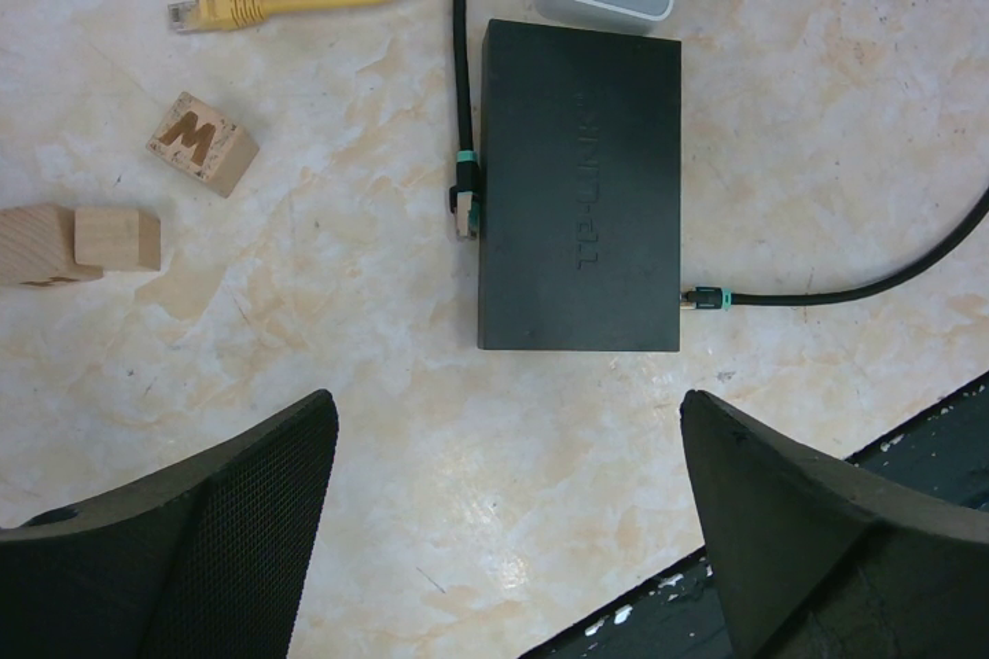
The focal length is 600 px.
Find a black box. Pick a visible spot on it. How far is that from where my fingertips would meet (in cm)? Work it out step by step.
Where the fingertips would meet: pixel (509, 407), depth ≈ 14.9 cm
Black box: pixel (583, 88), depth ≈ 29.0 cm
Forward = object depth - fingertip depth = 29.0 - 14.9 = 14.1 cm
Right of the fingertips ≈ 3.6 cm
Down from the fingertips ≈ -13.7 cm
Straight-line distance = √(forward² + right² + down²) = √(14.1² + 3.6² + (-13.7)²) = 20.0 cm
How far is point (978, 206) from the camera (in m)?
0.359
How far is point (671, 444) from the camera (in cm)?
32.4
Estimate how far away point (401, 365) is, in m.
0.298
